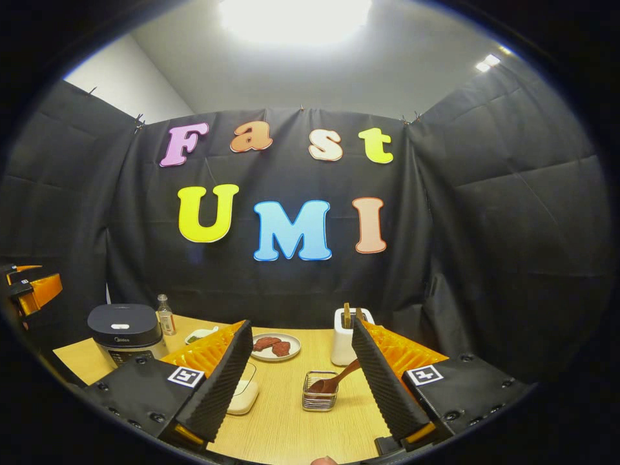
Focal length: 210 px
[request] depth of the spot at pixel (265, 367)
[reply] About 50.6 centimetres.
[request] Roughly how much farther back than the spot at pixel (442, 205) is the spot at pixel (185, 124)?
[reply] About 14.0 centimetres further away.
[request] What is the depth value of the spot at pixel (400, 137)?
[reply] Roughly 120.3 centimetres from the viewpoint.
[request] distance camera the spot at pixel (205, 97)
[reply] The camera is 207.5 centimetres from the spot at pixel (205, 97).
